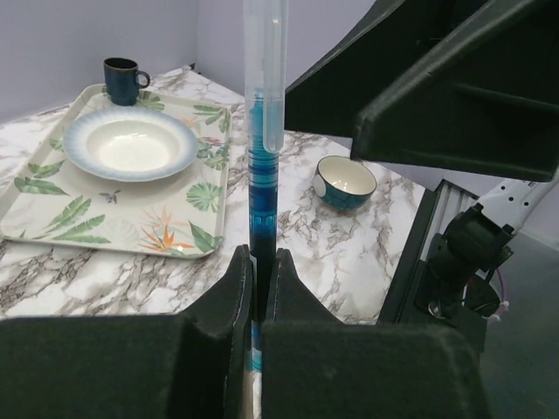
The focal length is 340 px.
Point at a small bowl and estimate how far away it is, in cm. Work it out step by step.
Location: (350, 182)
Edge pixels: (317, 166), (367, 199)
Size in pixels = sqrt((367 - 317)^2 + (199 - 166)^2) = 60 px
Real size: about 10.9 cm
Depth = focal length * real size / size in pixels = 340 * 10.9 / 60 = 61.8 cm
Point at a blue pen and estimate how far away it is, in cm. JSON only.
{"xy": [265, 15], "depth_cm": 8.5}
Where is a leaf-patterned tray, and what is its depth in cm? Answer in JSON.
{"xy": [55, 204], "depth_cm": 49.1}
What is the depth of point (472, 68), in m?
0.102
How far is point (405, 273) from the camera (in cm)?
57.3
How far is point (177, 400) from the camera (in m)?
0.038
